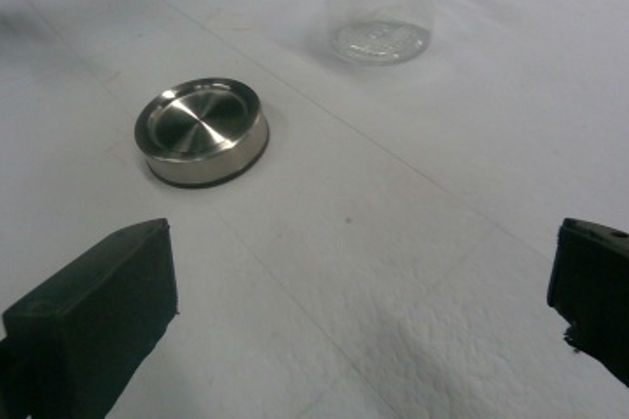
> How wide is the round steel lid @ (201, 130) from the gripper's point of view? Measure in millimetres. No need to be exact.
approx. 67 millimeters
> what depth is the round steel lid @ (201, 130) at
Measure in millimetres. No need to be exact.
approx. 208 millimeters
